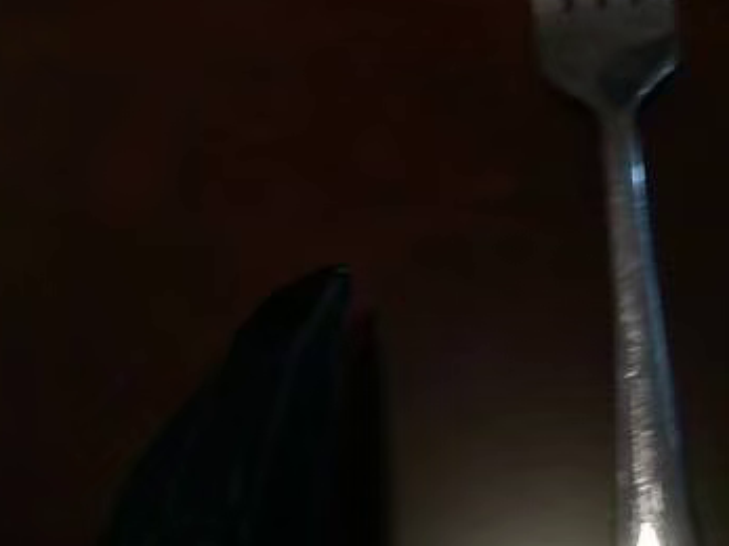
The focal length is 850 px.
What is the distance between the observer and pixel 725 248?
10.4cm

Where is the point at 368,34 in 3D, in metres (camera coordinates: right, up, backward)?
(0.001, 0.038, -0.134)

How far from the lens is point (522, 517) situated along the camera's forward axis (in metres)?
0.100

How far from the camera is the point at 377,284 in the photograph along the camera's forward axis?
0.116 meters

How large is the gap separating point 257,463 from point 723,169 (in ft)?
0.238

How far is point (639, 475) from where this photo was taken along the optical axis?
92mm

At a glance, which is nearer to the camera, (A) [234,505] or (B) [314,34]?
(A) [234,505]

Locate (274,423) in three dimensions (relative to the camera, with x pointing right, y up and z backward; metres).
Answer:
(-0.007, -0.013, -0.076)

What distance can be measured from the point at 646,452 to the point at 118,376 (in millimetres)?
70

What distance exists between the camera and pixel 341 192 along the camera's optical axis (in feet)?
0.406

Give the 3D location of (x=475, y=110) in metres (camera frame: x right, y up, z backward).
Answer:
(0.016, 0.024, -0.122)

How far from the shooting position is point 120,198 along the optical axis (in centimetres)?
13.4

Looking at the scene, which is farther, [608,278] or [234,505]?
[608,278]

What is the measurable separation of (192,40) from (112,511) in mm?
93

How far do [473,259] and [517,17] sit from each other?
1.61 inches

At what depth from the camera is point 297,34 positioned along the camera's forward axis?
13.8 cm

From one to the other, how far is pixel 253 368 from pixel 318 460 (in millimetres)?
13

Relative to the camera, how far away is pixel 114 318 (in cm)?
12.6

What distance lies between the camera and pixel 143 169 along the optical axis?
0.445ft

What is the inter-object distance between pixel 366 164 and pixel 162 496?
65 millimetres

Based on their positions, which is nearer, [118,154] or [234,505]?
[234,505]
